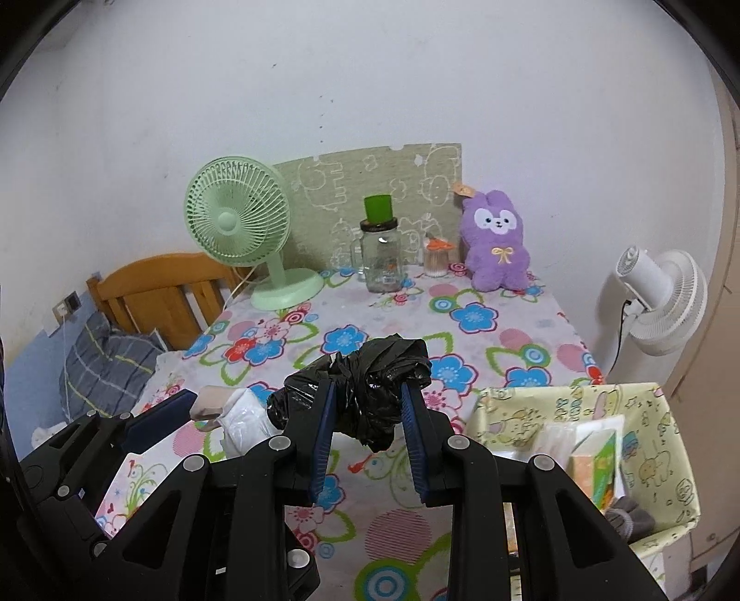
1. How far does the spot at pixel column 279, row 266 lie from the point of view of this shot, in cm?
About 59.3 cm from the camera.
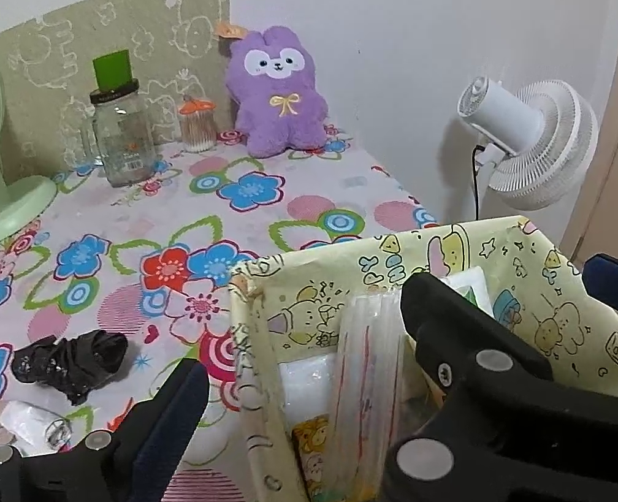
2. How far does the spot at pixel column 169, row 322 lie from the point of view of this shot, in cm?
About 29.5 cm from the camera.
